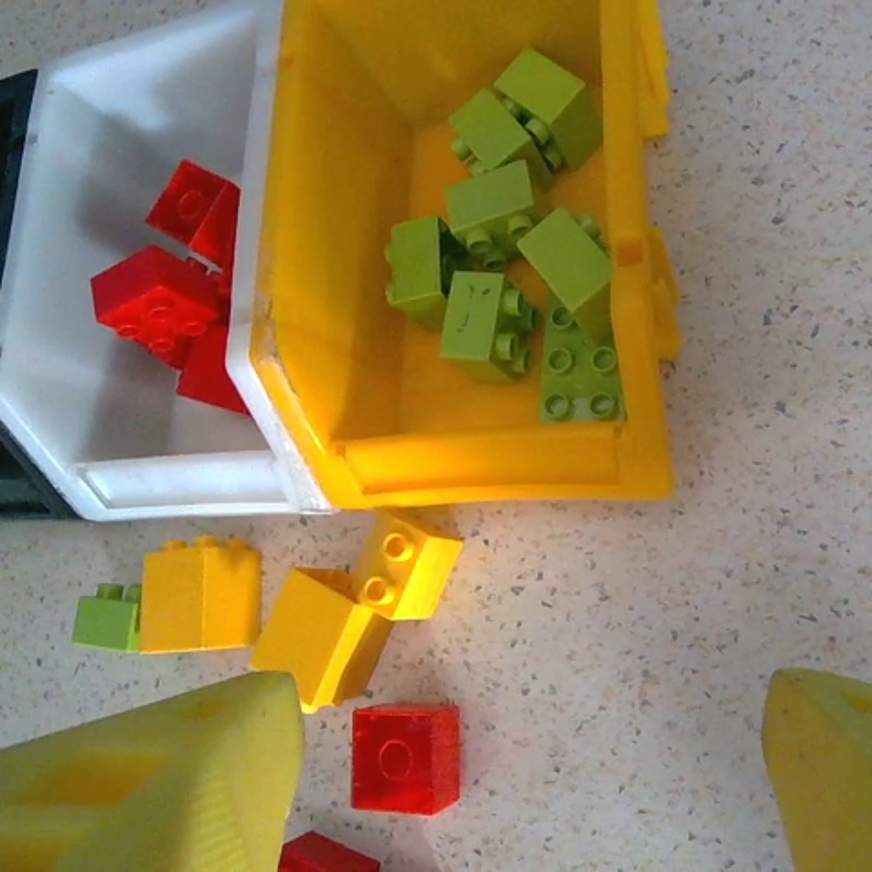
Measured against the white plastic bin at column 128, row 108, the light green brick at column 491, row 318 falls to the right in the image.
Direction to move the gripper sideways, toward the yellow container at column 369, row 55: left.
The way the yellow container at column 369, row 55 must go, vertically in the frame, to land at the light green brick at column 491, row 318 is down.
